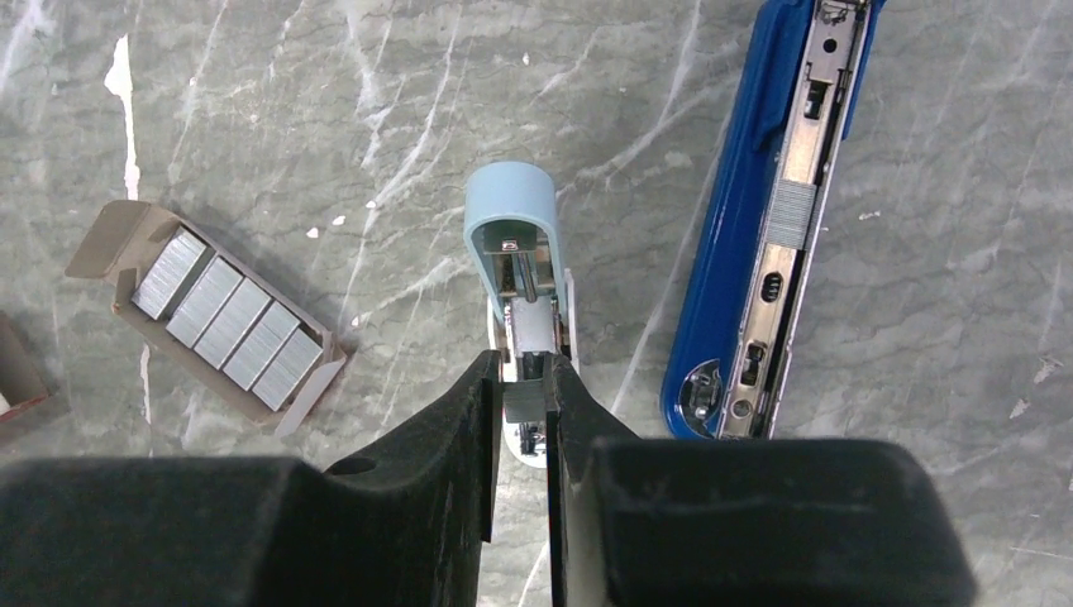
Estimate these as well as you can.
Q1. 0.024 m: is the cardboard tray near column 132, row 230 wider than that?
A) No
B) Yes
A1. B) Yes

Q2. The cardboard tray near column 132, row 230 length?
A) 0.140 m
B) 0.203 m
C) 0.096 m
D) 0.296 m
A2. C) 0.096 m

